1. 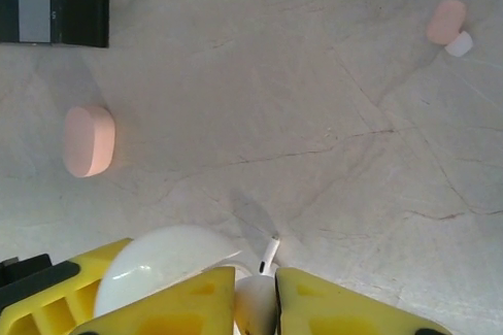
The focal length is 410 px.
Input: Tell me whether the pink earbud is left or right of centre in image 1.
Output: right
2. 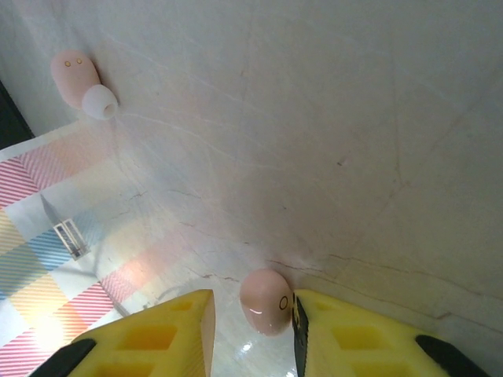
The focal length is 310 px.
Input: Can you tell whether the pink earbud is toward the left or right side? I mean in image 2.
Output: left
